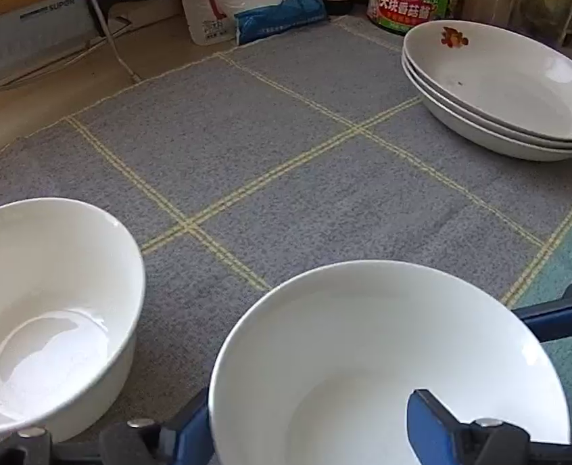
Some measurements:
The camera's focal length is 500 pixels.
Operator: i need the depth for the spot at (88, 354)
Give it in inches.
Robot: 8.2 inches
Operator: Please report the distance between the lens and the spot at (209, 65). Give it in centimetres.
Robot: 42.3 centimetres
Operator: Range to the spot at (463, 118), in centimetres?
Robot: 32.5 centimetres
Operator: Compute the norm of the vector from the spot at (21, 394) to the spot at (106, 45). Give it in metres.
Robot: 0.374 metres
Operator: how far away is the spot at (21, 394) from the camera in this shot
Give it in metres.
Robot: 0.192 metres
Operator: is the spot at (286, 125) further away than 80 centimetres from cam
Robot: no
